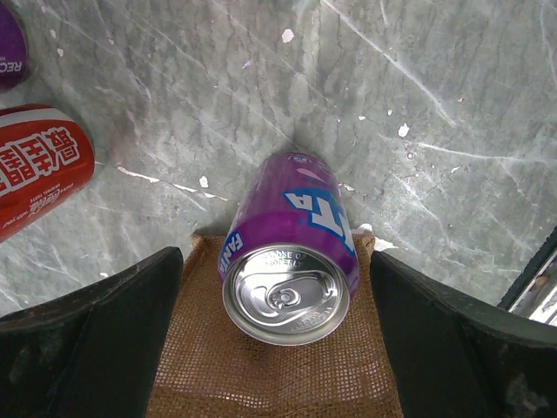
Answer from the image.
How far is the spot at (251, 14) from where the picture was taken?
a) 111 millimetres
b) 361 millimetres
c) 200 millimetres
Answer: c) 200 millimetres
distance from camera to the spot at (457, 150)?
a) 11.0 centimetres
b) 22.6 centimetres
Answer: b) 22.6 centimetres
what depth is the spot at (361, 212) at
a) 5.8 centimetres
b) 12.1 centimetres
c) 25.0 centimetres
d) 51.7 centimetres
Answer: c) 25.0 centimetres
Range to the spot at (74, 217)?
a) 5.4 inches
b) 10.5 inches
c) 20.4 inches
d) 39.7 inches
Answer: b) 10.5 inches
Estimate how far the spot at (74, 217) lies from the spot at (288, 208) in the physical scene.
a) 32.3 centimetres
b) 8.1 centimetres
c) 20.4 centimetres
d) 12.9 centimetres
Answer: c) 20.4 centimetres
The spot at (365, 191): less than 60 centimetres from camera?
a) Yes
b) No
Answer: a) Yes
